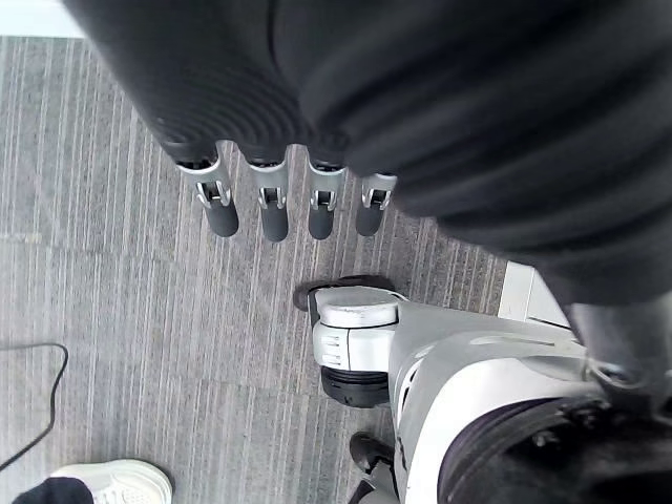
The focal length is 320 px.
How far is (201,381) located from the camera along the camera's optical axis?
24.47 inches

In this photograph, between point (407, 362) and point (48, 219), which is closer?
point (407, 362)

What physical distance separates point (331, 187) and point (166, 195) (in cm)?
52.2

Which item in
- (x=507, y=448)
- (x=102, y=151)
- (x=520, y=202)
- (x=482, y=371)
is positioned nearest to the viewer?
(x=520, y=202)

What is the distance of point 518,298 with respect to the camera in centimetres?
57.5

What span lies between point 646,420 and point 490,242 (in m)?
0.077

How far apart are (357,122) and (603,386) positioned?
116 mm

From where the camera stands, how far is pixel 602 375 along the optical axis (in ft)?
0.330

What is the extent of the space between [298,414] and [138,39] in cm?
66.9

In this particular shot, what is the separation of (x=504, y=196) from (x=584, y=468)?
0.082 m

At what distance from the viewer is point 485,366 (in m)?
0.129

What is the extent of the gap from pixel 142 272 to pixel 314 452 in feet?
1.590

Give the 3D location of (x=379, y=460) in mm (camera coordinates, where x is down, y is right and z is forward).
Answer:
(369, 62, 591)

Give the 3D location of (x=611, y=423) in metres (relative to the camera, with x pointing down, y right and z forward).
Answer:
(0.049, 0.080, 0.095)

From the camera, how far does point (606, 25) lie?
41 mm

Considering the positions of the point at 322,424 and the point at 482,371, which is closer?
the point at 482,371

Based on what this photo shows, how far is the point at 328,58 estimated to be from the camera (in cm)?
5.5

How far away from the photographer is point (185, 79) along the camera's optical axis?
0.068 m

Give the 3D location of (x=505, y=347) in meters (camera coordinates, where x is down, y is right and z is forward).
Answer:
(0.040, 0.074, 0.148)

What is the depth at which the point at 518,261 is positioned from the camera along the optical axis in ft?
0.275

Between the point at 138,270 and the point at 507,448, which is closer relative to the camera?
the point at 507,448

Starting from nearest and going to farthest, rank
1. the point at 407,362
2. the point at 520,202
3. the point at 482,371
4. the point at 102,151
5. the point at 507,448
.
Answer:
the point at 520,202 → the point at 507,448 → the point at 482,371 → the point at 407,362 → the point at 102,151

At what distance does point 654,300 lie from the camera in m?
0.078
